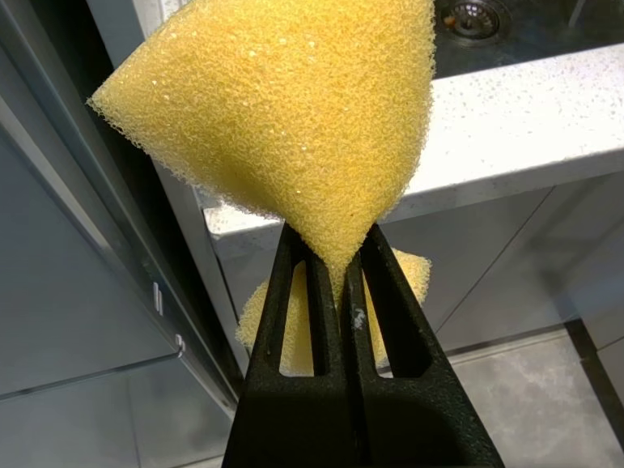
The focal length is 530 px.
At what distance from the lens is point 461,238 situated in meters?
0.519

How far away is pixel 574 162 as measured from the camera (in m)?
0.411

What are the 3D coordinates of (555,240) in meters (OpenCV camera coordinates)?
(0.265, 0.007, 0.584)

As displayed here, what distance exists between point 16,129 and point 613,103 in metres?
0.430

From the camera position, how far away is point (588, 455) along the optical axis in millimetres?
991

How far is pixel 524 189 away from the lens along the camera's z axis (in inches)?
16.95

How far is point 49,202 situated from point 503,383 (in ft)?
3.300

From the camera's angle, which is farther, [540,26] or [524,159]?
[540,26]

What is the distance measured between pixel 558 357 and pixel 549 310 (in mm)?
252

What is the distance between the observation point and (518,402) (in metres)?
1.031

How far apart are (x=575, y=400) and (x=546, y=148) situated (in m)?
0.811

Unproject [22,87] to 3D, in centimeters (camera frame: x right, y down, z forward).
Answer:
(-11.0, -5.6, 19.4)

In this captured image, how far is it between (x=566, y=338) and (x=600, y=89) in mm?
790

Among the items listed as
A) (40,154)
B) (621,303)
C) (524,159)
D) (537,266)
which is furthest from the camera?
(621,303)

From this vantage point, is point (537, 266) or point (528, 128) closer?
point (528, 128)

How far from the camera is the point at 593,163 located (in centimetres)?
42.1

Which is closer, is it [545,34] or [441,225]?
[441,225]

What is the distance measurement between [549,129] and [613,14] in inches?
20.00

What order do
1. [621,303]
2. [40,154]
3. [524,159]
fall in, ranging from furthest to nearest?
[621,303]
[524,159]
[40,154]

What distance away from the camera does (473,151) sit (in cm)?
40.4

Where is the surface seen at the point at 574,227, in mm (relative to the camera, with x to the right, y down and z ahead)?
(273, -6, 559)

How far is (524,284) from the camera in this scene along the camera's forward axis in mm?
716

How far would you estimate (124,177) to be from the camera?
0.286m
